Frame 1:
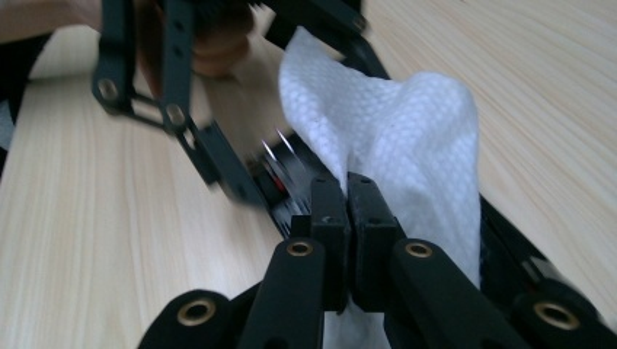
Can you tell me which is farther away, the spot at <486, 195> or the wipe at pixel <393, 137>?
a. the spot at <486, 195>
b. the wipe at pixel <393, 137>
a. the spot at <486, 195>
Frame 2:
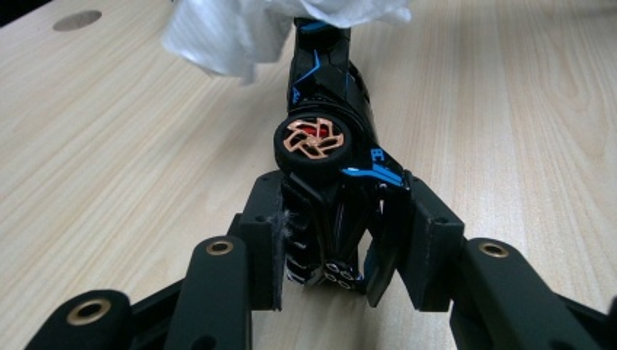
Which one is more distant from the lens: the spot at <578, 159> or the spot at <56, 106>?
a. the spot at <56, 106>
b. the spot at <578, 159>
a. the spot at <56, 106>
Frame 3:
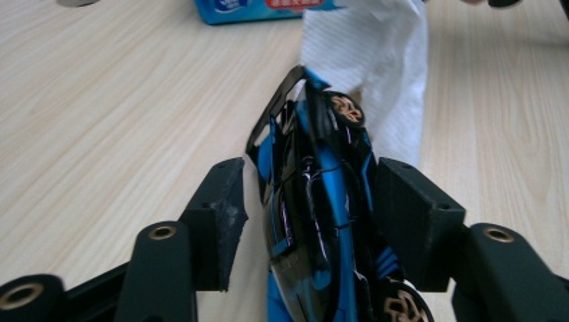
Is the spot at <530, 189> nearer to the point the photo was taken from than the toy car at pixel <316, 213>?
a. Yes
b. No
b. No
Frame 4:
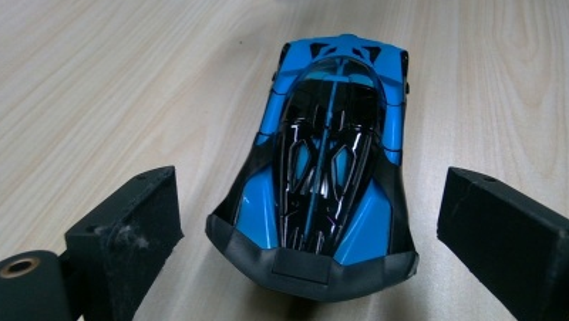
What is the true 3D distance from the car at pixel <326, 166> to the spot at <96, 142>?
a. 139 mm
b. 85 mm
a. 139 mm
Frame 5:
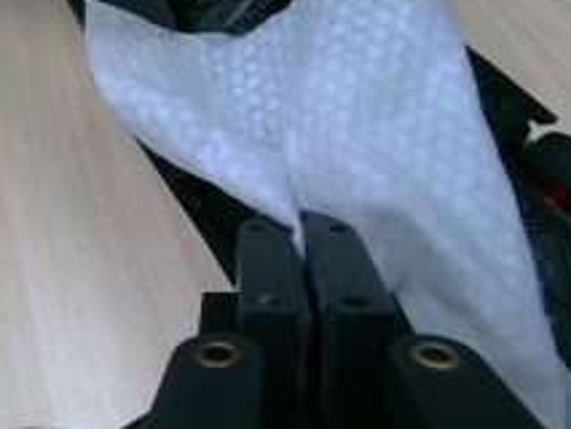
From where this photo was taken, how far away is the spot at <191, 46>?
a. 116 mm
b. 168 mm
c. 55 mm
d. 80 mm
a. 116 mm
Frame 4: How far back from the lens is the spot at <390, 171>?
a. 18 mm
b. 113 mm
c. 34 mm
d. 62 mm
b. 113 mm
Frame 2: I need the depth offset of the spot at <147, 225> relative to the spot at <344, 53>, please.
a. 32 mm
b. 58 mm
a. 32 mm
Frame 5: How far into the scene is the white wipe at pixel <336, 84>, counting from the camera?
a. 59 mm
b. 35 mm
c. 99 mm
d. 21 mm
c. 99 mm
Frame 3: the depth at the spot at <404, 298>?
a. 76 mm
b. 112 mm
a. 76 mm
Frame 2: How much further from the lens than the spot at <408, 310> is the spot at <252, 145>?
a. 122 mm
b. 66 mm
b. 66 mm
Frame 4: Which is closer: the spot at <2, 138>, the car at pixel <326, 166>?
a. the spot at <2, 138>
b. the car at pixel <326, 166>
b. the car at pixel <326, 166>
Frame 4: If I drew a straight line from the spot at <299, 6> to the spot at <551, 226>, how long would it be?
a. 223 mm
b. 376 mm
a. 223 mm
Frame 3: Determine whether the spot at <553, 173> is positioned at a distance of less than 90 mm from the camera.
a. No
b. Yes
a. No
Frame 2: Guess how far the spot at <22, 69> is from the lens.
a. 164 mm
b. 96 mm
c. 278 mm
c. 278 mm
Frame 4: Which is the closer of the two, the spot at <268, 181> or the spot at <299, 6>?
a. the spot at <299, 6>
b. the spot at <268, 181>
b. the spot at <268, 181>
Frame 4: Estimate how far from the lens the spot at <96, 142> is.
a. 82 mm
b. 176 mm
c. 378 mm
b. 176 mm
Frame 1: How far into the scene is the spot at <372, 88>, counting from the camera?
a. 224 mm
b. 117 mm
b. 117 mm
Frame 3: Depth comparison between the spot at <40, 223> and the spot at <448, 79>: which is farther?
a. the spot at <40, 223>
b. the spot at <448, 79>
b. the spot at <448, 79>
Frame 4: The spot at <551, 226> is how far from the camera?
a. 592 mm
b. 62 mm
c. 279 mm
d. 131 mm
b. 62 mm
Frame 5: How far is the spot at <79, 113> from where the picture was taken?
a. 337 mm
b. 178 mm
b. 178 mm
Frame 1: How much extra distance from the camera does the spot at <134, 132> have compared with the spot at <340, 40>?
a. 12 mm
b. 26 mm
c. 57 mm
c. 57 mm
